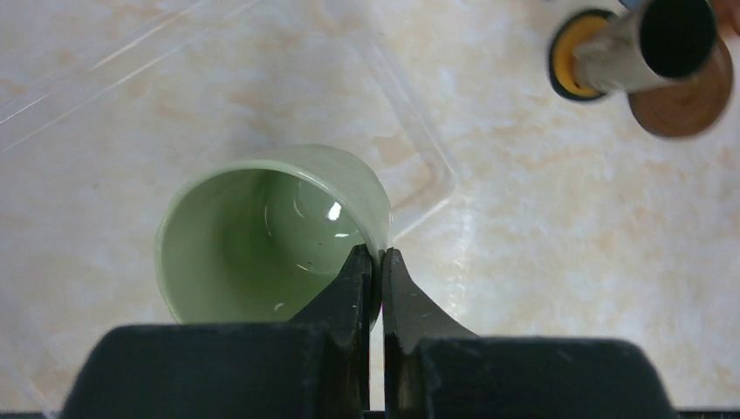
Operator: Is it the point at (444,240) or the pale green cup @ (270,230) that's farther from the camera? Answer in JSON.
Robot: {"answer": "point at (444,240)"}
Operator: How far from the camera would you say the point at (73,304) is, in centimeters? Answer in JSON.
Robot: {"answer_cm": 29.9}
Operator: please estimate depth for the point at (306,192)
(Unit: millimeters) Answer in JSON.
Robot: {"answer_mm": 192}
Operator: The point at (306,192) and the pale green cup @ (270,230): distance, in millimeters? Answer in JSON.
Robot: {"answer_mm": 28}
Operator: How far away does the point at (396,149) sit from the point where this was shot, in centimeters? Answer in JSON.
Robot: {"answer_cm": 33.1}
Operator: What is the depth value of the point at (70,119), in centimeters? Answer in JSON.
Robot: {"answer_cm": 28.7}
